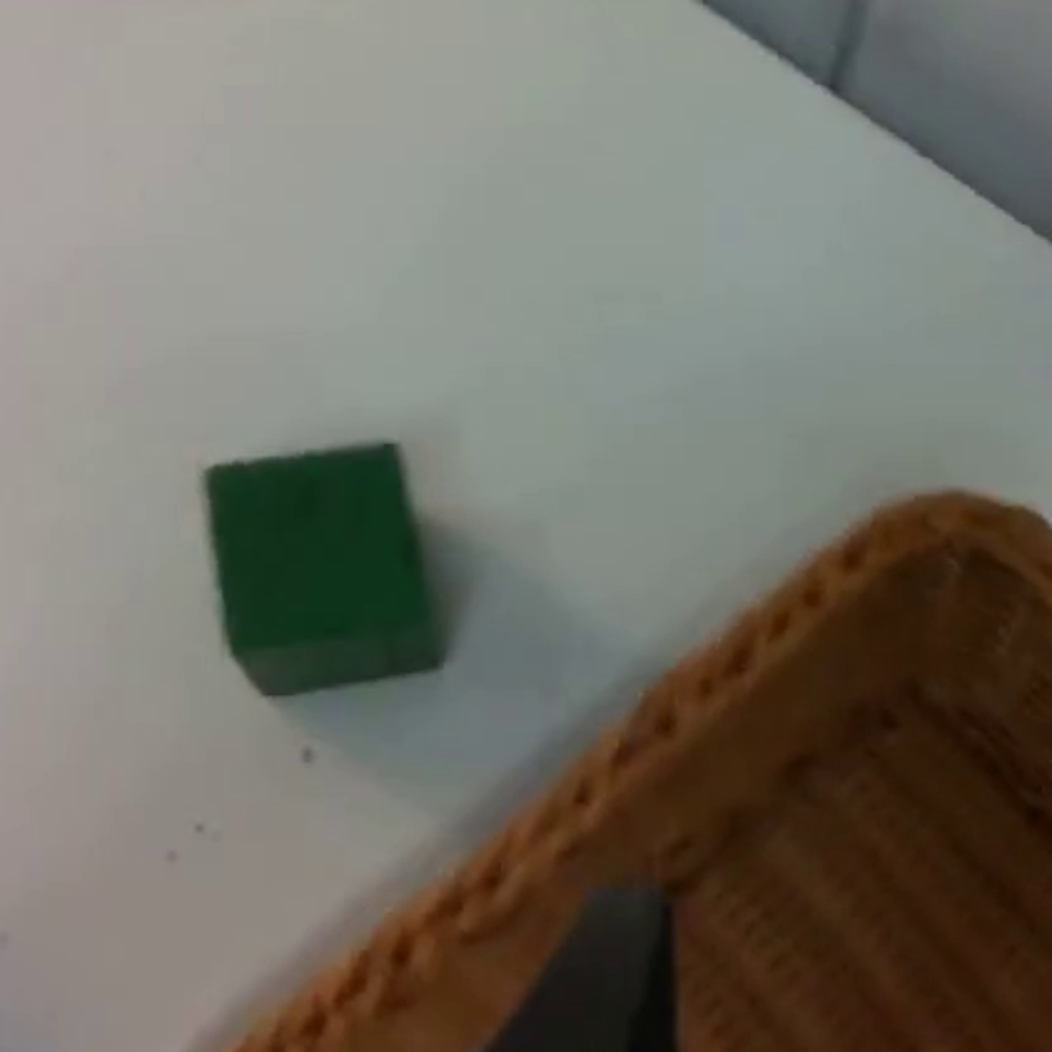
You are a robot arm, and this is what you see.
- What's the grasp width for the green cube?
- 1.9 inches
